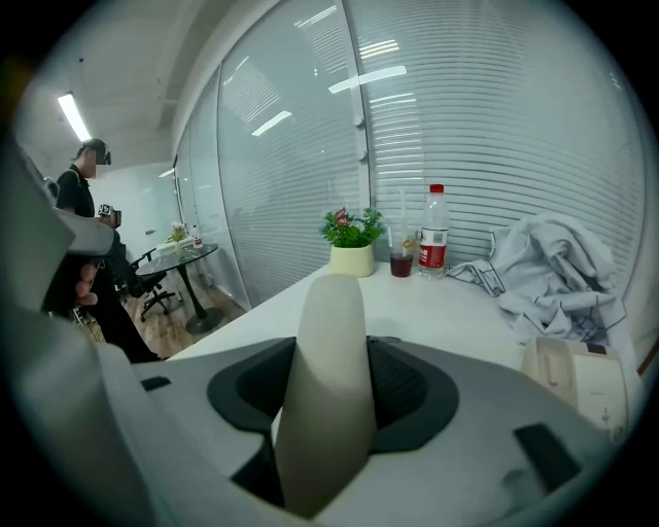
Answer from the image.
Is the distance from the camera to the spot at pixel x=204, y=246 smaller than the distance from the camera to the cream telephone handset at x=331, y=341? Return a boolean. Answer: false
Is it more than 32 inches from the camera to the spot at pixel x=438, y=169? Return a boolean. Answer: false
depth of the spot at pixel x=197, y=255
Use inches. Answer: 39.9
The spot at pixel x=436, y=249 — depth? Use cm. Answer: 31.6
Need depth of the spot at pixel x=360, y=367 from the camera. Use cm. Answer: 8.4
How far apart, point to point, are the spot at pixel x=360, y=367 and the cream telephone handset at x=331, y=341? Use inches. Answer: 1.0
